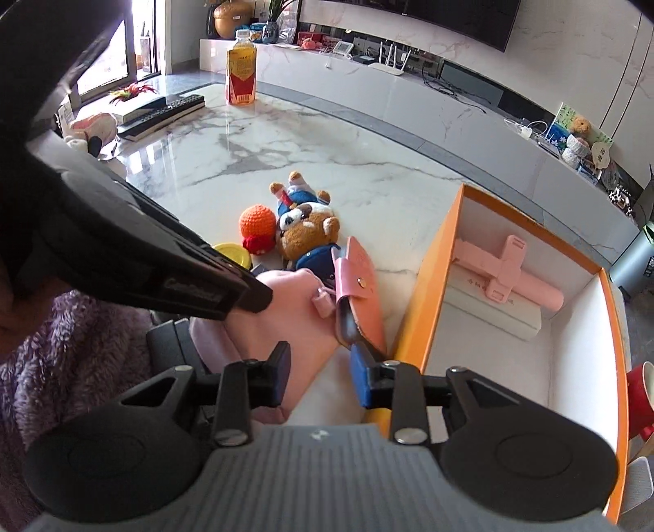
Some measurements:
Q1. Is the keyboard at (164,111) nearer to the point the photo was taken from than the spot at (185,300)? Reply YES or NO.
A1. NO

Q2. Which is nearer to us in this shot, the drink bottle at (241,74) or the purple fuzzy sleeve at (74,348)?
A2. purple fuzzy sleeve

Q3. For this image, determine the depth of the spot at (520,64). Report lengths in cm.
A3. 113.7

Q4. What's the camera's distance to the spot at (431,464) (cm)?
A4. 4.7

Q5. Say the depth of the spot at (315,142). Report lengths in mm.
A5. 522

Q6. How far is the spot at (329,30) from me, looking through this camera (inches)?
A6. 64.1

